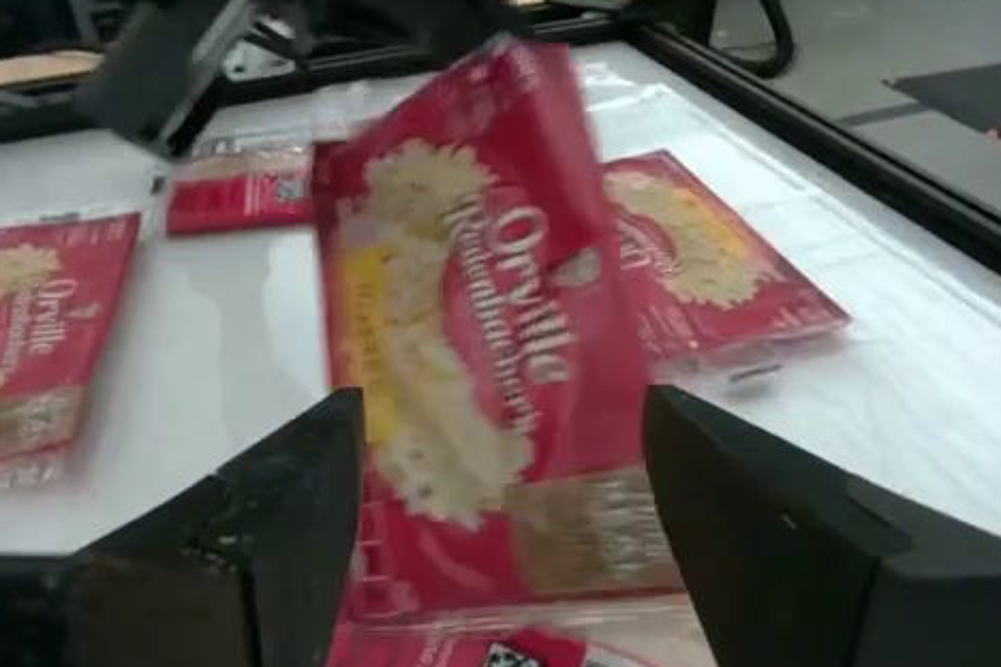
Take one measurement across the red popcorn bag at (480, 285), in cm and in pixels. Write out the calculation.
Real size ≈ 15.2 cm
Opposite edges: (458, 65), (514, 603)
Size in the image = sqrt((514 - 458)^2 + (603 - 65)^2) = 541 px
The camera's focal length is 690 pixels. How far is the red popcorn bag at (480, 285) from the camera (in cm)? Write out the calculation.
Distance from the camera = focal length * real size / size in the image = 690 * 15.2 / 541 = 19.4 cm
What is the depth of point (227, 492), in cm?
6.9
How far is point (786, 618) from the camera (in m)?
0.07
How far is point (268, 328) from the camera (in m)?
0.31
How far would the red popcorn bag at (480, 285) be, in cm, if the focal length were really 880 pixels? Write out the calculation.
Distance from the camera = focal length * real size / size in the image = 880 * 15.2 / 541 = 24.7 cm
